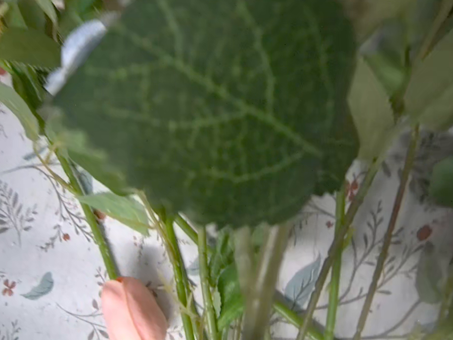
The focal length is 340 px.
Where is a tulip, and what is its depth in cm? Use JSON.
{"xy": [135, 320], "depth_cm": 19.3}
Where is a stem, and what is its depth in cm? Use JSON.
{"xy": [333, 252], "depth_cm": 18.2}
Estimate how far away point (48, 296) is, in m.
0.245
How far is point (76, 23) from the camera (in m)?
0.231
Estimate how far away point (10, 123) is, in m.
0.284
